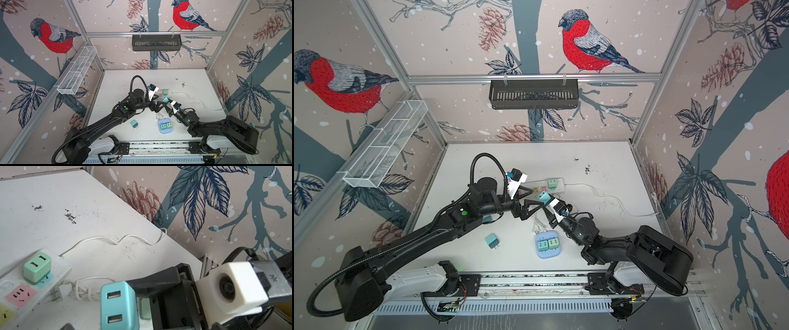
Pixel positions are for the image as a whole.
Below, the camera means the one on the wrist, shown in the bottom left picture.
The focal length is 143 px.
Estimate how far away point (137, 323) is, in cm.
12.9
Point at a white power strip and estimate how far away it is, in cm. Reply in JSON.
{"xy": [61, 267], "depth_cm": 32.2}
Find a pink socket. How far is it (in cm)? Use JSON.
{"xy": [20, 295], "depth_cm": 25.8}
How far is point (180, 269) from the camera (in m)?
0.189
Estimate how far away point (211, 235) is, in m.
0.630
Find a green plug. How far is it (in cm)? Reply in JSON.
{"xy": [37, 267], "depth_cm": 25.6}
